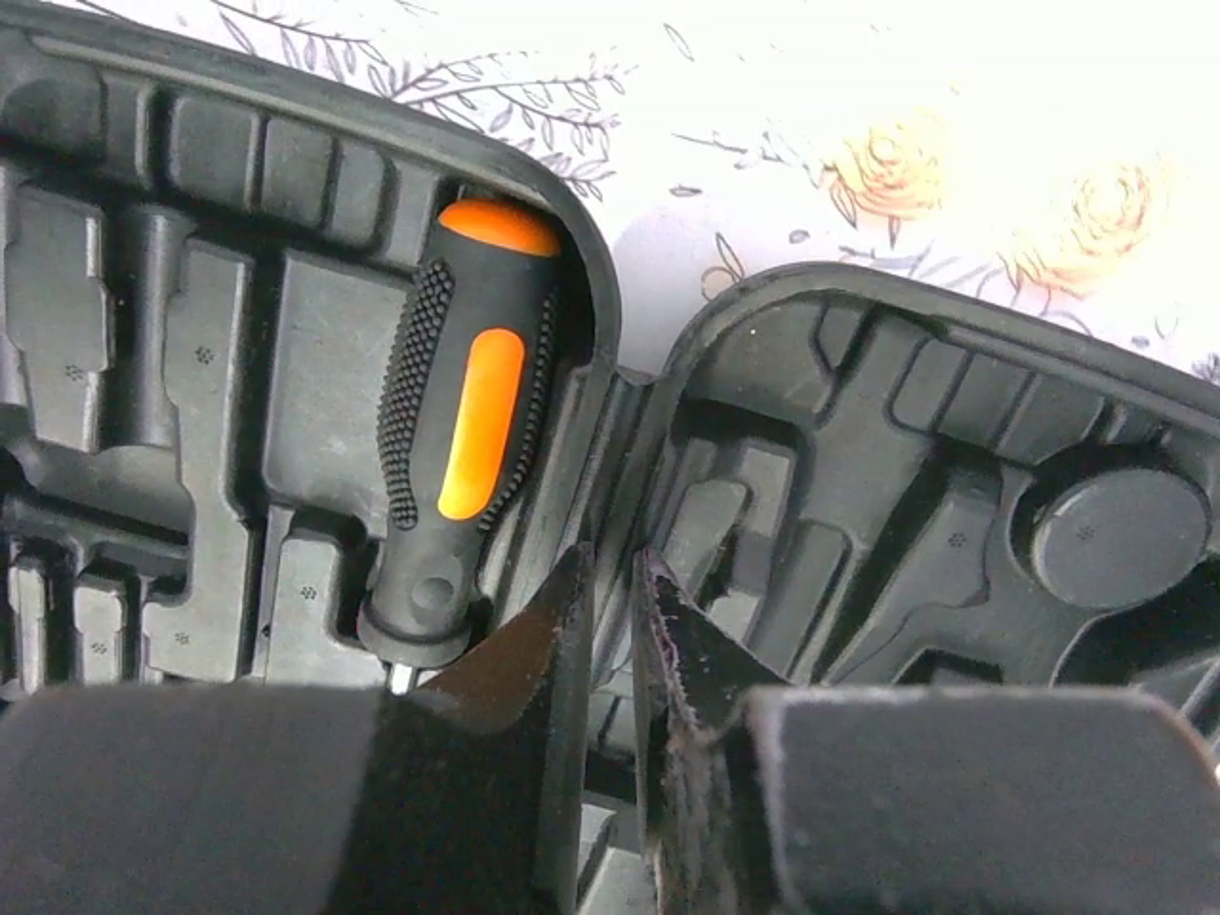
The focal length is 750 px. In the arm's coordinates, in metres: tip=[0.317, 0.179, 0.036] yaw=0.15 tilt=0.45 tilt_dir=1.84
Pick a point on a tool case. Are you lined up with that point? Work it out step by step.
Tool case: at (904, 481)
Going straight down, the gripper lands at: (616, 529)
Offset right in the picture: about 0.060 m
Offset up in the picture: about 0.011 m
Picture right, in the arm's axes = (cos(yaw), sin(yaw)) = (cos(0.15), sin(0.15)) = (0.989, 0.149)
Picture up, in the arm's axes = (-sin(yaw), cos(yaw)) = (-0.149, 0.989)
Move = offset right * picture right + offset up * picture up = 0.060 * (0.989, 0.149) + 0.011 * (-0.149, 0.989) = (0.058, 0.020) m
Target = tip + move = (0.317, 0.179) + (0.058, 0.020) = (0.375, 0.199) m
Distance to move = sqrt(0.058^2 + 0.020^2) = 0.061 m
Lined up (within 0.02 m)? 0.061 >= 0.02, so no
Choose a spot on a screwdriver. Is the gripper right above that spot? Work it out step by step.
Screwdriver: at (467, 376)
Going straight down, the gripper lands at: (616, 529)
Offset right in the picture: about -0.026 m
Offset up in the picture: about 0.038 m
Picture right, in the arm's axes = (cos(yaw), sin(yaw)) = (cos(0.15), sin(0.15)) = (0.989, 0.149)
Picture up, in the arm's axes = (-sin(yaw), cos(yaw)) = (-0.149, 0.989)
Move = offset right * picture right + offset up * picture up = -0.026 * (0.989, 0.149) + 0.038 * (-0.149, 0.989) = (-0.031, 0.034) m
Target = tip + move = (0.317, 0.179) + (-0.031, 0.034) = (0.286, 0.213) m
Distance to move = sqrt((-0.031)^2 + 0.034^2) = 0.046 m
Lined up (within 0.02 m)? 0.046 >= 0.02, so no
